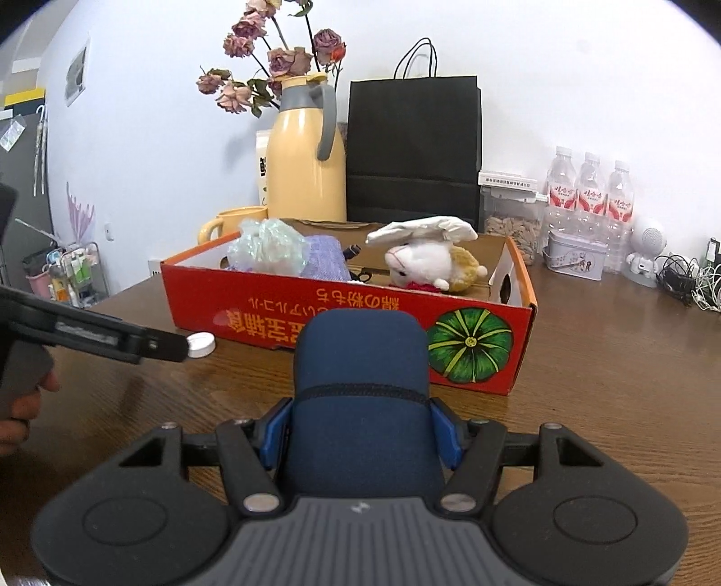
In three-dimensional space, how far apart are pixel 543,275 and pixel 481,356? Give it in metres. Looks like 0.357 metres.
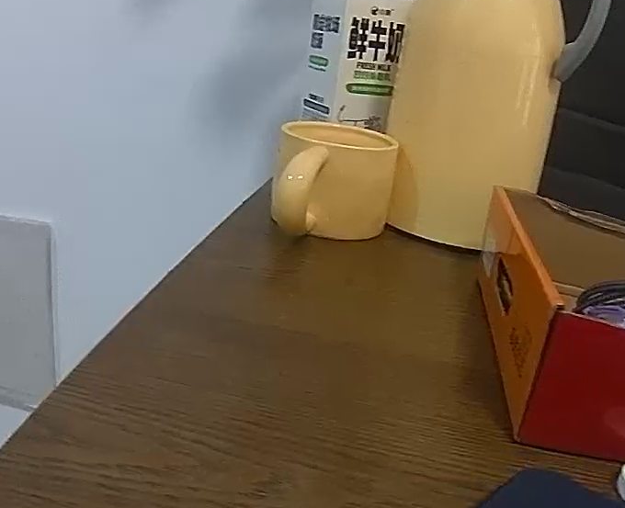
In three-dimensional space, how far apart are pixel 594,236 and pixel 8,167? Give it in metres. Looks like 0.788 metres.
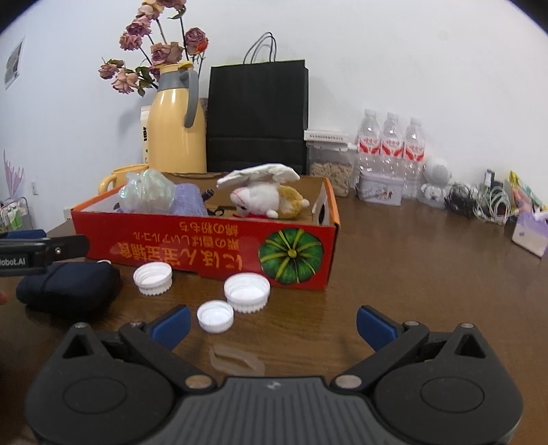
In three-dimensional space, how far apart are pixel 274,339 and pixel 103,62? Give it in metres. Looks like 1.152 metres.
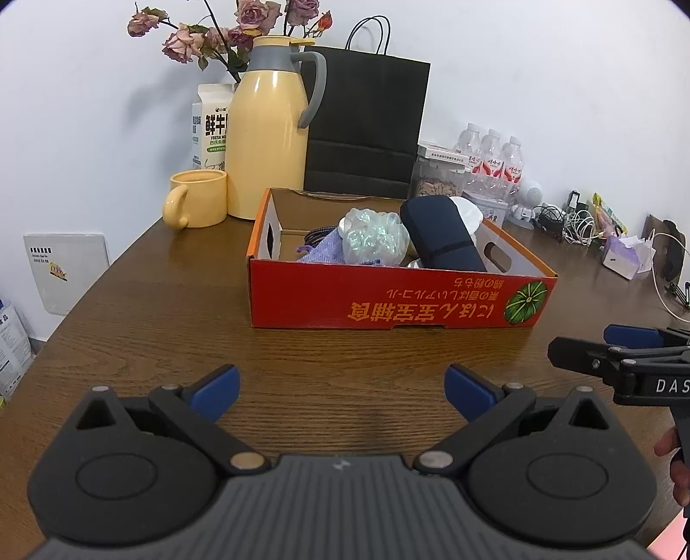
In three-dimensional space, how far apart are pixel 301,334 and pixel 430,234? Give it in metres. Looks like 0.167 metres.
